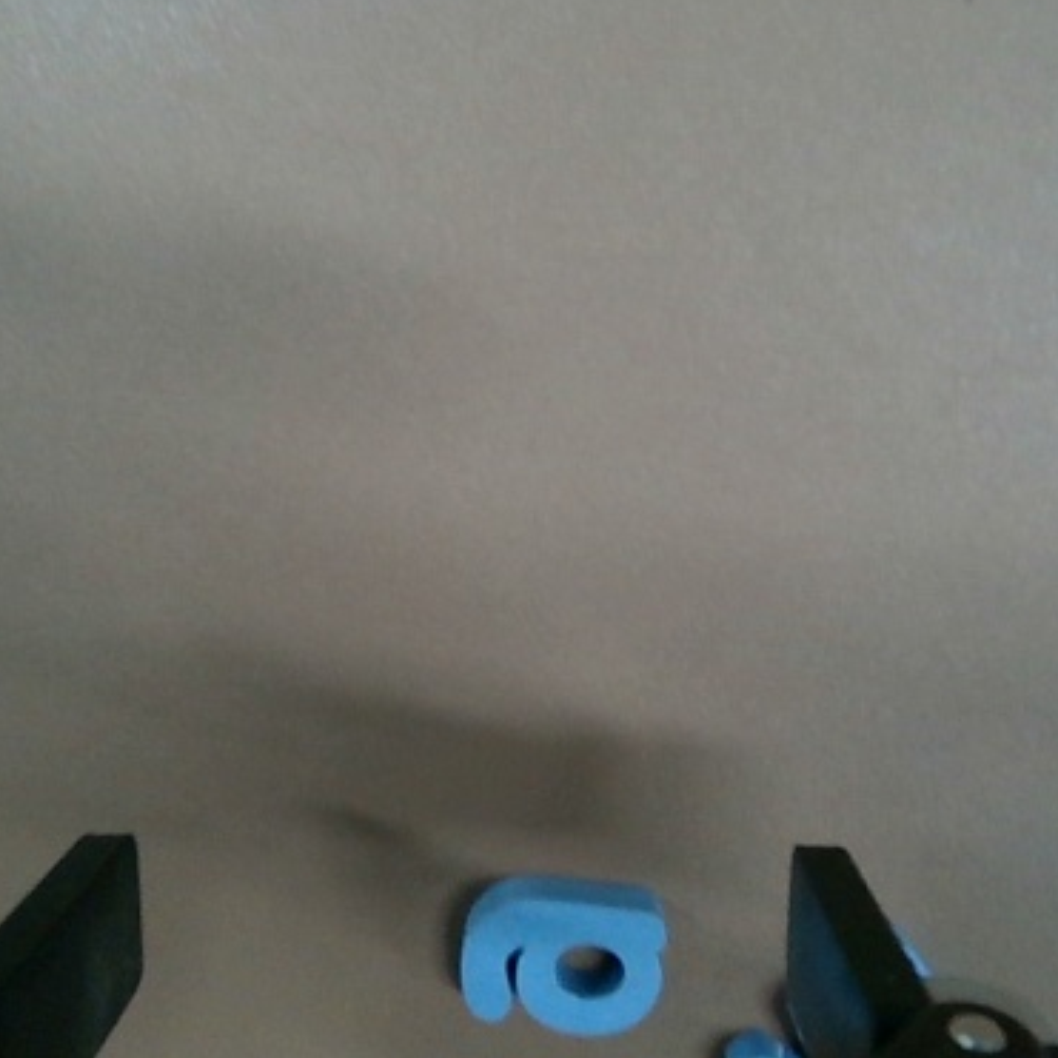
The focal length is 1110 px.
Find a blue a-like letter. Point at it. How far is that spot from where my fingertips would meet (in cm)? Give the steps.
Where the fingertips would meet: at (467, 897), depth ≈ 16.4 cm
Blue a-like letter: at (531, 922), depth ≈ 17.9 cm
Ahead = object depth − fingertip depth = 17.9 − 16.4 = 1.5 cm
Right of the fingertips ≈ 1.0 cm
Down from the fingertips ≈ 1.0 cm
Distance = √(ahead² + right² + down²) = √(1.5² + 1.0² + 1.0²) = 2.1 cm
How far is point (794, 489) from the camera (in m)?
0.175
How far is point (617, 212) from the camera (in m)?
0.168
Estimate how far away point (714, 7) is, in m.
0.163
